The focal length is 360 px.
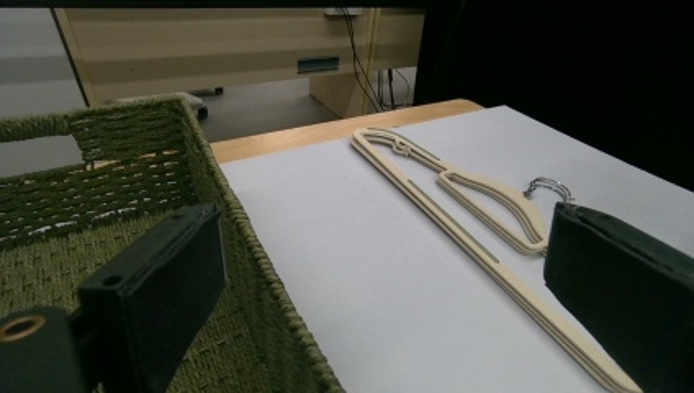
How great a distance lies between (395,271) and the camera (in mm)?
340

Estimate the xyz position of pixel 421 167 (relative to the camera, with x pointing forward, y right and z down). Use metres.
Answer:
(0.501, 0.104, -0.041)

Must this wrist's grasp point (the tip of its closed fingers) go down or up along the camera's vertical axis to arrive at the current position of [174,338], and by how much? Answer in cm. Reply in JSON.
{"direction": "down", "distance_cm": 2.0}

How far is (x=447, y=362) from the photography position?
0.268 meters

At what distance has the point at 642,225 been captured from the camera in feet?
1.424

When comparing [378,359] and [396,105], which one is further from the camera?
[396,105]

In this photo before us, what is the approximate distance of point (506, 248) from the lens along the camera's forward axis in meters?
0.380

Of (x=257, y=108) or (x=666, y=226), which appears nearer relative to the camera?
(x=666, y=226)

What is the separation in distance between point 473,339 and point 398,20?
1.692 meters

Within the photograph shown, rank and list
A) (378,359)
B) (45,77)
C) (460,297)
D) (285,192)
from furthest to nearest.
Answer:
(45,77)
(285,192)
(460,297)
(378,359)

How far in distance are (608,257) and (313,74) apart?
1.670 m

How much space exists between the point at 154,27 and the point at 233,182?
43.69 inches

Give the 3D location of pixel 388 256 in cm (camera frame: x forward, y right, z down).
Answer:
(35.5, 4.1, 5.9)

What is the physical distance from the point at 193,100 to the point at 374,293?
182.6 cm

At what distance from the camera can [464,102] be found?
767 mm

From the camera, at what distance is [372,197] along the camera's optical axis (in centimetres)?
43.2

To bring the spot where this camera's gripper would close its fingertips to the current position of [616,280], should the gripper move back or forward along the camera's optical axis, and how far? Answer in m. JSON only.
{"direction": "back", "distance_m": 0.041}

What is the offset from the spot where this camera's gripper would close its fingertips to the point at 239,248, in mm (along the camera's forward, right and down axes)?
(99, -74, 23)

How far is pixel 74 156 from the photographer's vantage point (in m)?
1.265

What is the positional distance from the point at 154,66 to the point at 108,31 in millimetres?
165

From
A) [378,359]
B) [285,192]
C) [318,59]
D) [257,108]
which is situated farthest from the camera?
[257,108]

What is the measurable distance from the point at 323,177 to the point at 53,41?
1.154m

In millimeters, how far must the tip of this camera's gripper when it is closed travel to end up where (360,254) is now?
244

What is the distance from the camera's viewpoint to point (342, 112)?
201.9 centimetres

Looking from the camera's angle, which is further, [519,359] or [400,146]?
[400,146]

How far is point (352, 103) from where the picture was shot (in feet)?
6.274

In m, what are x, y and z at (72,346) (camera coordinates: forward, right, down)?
(0.051, -0.040, 0.022)
